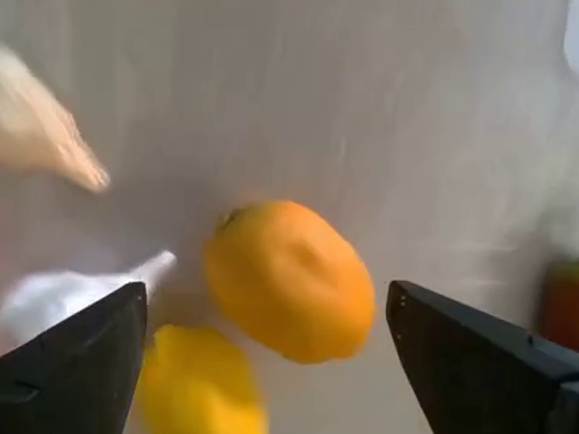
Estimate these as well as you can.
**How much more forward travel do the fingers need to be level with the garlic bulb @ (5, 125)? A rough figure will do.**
6 cm

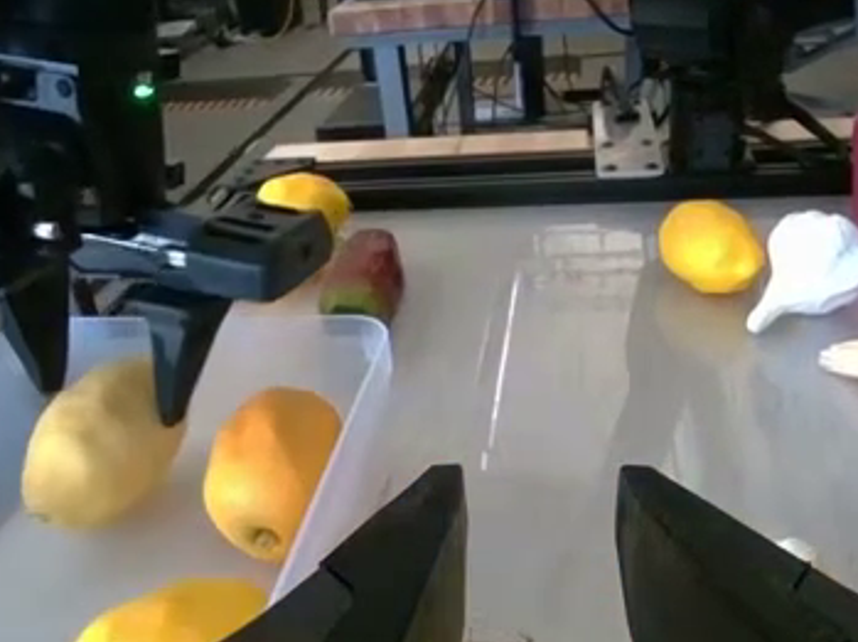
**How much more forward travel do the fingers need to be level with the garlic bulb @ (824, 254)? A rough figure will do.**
31 cm

